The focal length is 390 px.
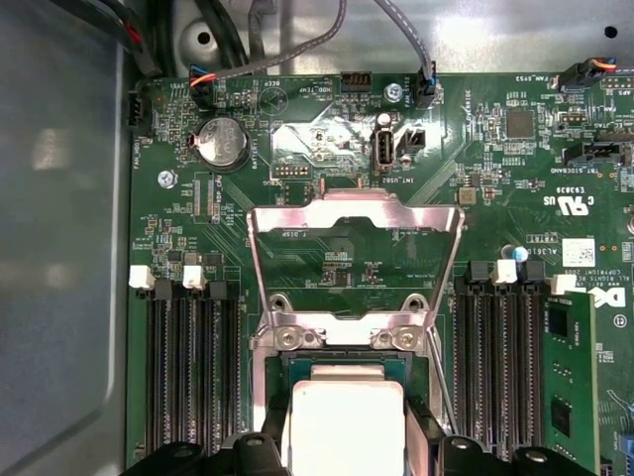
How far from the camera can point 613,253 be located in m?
0.157

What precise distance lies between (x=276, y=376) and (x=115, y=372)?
0.213 feet

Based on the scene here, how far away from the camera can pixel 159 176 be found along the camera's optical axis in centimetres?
16.4

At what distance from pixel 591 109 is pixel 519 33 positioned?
48mm

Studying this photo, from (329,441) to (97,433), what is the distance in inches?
3.41

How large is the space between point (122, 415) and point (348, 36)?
0.190 m

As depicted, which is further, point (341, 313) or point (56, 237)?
point (341, 313)

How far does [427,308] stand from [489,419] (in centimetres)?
4.9

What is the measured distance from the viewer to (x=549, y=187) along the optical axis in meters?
0.159

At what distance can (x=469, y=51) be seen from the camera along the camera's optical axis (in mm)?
176

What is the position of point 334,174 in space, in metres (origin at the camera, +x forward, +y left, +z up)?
(0.162, -0.008, 0.029)

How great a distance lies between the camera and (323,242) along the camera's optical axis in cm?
16.1

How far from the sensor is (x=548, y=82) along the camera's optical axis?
16.1 centimetres

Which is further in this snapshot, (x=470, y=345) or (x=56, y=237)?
(x=470, y=345)

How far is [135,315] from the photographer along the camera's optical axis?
0.525ft

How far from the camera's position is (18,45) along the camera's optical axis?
4.31 inches

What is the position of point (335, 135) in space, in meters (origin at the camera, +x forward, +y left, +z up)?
(0.163, -0.008, 0.045)

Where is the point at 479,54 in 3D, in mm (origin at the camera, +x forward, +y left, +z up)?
(176, -74, 86)

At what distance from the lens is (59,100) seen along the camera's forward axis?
12.6 centimetres

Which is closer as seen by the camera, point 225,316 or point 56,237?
point 56,237

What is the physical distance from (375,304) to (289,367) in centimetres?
4.2
